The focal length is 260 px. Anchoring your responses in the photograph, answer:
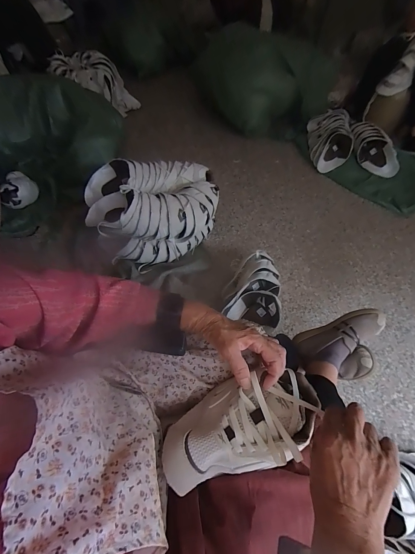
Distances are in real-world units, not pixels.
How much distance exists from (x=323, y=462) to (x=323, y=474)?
11 millimetres

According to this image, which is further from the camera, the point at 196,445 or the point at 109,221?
the point at 109,221

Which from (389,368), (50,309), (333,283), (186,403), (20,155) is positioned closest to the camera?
(50,309)

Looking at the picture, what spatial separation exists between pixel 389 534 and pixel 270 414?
535mm

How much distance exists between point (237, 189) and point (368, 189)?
2.259 feet

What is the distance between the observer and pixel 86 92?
4.226 feet

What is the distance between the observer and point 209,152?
1.612 meters

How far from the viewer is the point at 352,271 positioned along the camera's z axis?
104.8cm

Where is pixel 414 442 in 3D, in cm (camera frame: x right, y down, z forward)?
(58.7, 46.9, 73.3)

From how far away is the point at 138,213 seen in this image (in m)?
0.844

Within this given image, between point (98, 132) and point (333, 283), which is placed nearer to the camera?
point (333, 283)

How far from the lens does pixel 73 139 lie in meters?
1.256

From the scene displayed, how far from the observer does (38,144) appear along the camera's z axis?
1.323 metres

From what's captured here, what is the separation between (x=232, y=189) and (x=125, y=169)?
1.883 ft

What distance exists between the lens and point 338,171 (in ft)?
4.510

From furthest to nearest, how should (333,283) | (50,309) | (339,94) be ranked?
1. (339,94)
2. (333,283)
3. (50,309)

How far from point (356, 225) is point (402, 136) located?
879 millimetres

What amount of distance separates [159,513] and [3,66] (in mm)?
2466

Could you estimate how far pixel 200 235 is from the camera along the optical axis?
1026 mm

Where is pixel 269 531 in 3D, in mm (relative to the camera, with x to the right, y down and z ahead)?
(76, 310, 314)

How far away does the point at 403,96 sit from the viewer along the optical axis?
4.484 feet

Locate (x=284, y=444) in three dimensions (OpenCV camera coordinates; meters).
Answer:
(0.098, 0.213, 0.327)
